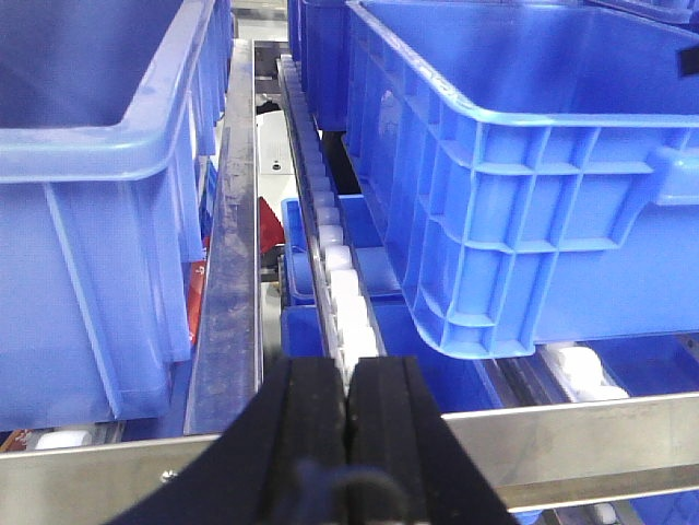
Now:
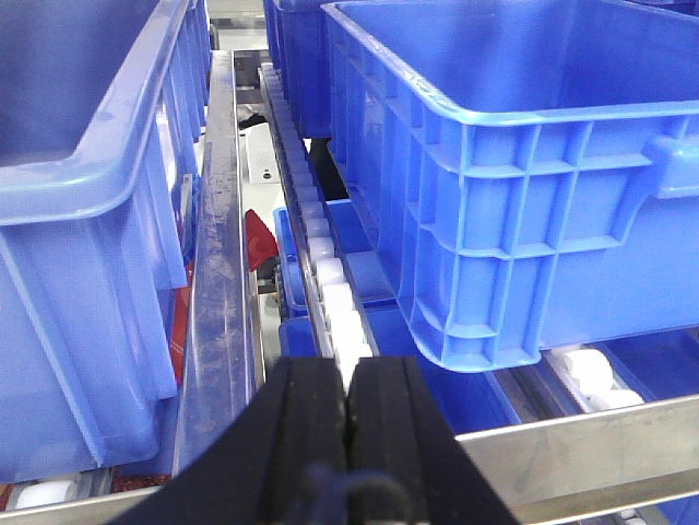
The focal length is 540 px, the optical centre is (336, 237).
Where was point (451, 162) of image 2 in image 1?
[464, 157]
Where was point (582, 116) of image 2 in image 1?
[590, 122]
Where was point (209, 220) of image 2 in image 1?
[225, 200]
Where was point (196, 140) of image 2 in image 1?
[215, 124]
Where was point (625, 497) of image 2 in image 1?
[605, 488]
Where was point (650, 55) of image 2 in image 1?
[662, 71]
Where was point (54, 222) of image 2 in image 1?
[99, 183]
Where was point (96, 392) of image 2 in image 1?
[120, 346]
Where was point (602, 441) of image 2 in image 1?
[587, 430]
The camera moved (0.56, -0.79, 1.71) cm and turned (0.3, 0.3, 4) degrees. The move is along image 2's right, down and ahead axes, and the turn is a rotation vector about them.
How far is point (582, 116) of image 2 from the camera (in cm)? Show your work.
In image 1: (590, 122)
Lens distortion: small
With the camera's turn undone = (590, 122) rotated by (-0.3, -0.3, -4) degrees = (578, 108)
Shift in y = 108 - 116 = -8 px, too small to triangulate
Estimated depth: about 24.6 cm
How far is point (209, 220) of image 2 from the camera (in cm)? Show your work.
In image 1: (225, 200)
Lens distortion: small
With the camera's turn undone = (225, 200) rotated by (-0.3, -0.3, -4) degrees = (220, 211)
Shift in x = 220 - 209 = 11 px
Pixels from centre = 220 - 336 = -116 px
Depth = (focal length * move right - pixels from centre * move ahead) / shift = (540 * 0.56 - (-116) * 1.71) / 11 = (302.4 - (-198.36)) / 11 = 500.76 / 11 = 45.5 cm
